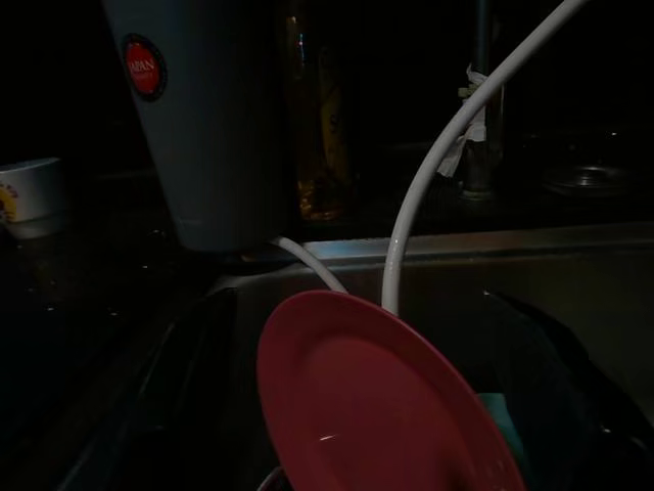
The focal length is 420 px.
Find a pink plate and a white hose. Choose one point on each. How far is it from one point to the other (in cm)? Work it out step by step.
Pink plate: at (369, 411), depth ≈ 25.7 cm
White hose: at (287, 244), depth ≈ 38.2 cm
Offset across the image ≈ 11.9 cm
Depth offset = 38.2 - 25.7 = 12.5 cm
Distance = √(offset across the image² + depth offset²) = √(11.9² + 12.5²) = 17.3 cm
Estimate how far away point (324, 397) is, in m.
0.283
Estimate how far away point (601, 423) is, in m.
0.064
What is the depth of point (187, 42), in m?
0.297
